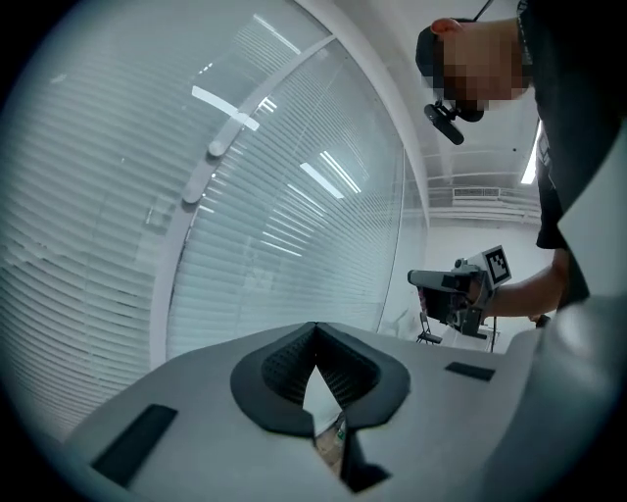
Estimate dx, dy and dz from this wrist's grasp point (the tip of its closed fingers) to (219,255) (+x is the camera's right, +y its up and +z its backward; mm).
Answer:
(-191, 44, -146)

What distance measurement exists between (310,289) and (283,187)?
0.961ft

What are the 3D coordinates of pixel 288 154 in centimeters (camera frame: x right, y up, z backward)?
(-6.8, 24.6, -33.7)

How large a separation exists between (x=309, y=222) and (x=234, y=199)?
0.204 metres

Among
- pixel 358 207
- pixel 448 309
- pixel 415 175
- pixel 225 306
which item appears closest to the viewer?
pixel 448 309

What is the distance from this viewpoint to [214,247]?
0.810 feet

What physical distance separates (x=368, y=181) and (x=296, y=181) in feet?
1.425

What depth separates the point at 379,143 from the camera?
72.9cm

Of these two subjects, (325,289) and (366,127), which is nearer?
(325,289)

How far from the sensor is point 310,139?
0.378 metres

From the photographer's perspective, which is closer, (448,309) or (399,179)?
(448,309)

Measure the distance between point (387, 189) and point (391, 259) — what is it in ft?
1.526

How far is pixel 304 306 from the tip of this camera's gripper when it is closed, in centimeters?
33.5

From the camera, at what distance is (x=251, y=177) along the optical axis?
28.2 cm

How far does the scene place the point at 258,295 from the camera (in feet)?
1.046

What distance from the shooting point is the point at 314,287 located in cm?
44.8

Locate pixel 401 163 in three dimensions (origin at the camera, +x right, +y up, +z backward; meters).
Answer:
(0.742, 0.754, -1.066)

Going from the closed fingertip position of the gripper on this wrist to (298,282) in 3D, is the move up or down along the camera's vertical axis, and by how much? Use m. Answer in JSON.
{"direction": "down", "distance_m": 0.036}

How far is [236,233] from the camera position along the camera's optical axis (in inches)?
10.85

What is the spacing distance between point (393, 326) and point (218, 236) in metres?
1.602

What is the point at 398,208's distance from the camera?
100.5cm

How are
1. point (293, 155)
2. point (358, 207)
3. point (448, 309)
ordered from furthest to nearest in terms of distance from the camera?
point (358, 207) > point (293, 155) > point (448, 309)

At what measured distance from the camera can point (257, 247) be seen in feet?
1.015

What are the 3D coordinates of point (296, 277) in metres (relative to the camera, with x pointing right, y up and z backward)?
(-0.051, -0.075, -0.394)

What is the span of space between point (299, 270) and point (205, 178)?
11.90 inches

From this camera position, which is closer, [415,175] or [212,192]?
[212,192]

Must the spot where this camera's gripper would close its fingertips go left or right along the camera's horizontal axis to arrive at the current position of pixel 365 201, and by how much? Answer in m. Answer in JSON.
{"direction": "right", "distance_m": 0.221}
